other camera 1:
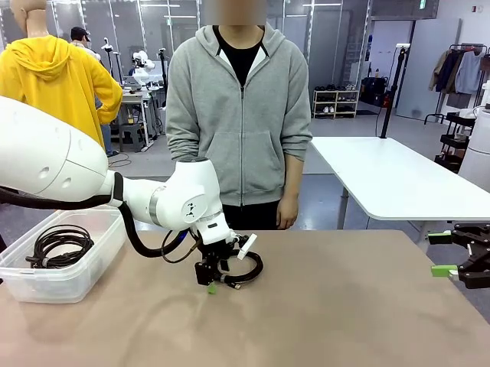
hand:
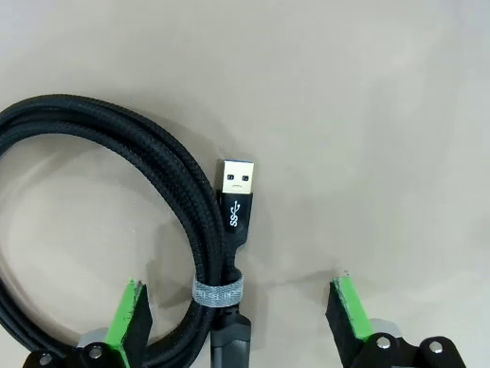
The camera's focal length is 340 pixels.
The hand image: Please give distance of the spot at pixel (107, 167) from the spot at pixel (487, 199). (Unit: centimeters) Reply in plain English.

approx 17.4 centimetres

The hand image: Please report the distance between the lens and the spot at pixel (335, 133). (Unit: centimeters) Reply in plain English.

Close to 13.1 centimetres.

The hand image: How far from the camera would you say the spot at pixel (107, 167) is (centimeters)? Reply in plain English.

Maybe 13.5 centimetres.

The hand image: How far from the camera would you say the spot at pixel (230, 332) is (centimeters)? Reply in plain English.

Approximately 13.4 centimetres.

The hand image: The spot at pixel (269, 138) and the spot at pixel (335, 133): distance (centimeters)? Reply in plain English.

~2.6 centimetres

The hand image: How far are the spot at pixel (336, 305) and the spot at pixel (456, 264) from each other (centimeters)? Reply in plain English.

The distance is about 7.0 centimetres.

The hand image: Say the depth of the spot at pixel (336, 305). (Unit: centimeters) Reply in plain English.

About 12.6 centimetres from the camera.

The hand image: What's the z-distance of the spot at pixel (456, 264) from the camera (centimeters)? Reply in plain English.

Maybe 14.3 centimetres.

